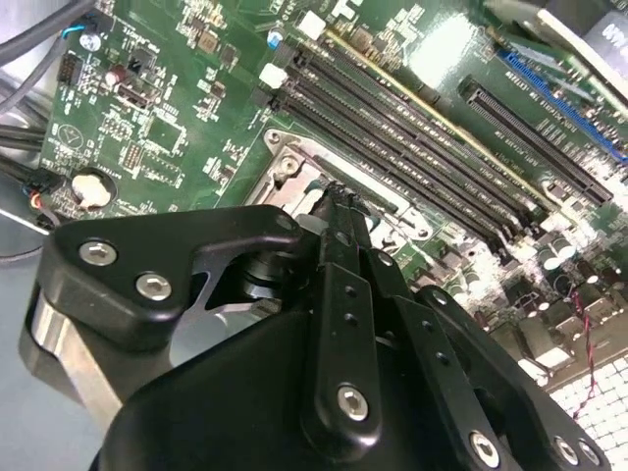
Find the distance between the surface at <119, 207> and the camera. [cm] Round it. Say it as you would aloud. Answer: Twenty-two centimetres
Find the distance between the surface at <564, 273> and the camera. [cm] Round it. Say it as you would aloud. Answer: Twenty-one centimetres
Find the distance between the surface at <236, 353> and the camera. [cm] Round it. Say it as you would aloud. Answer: Seven centimetres
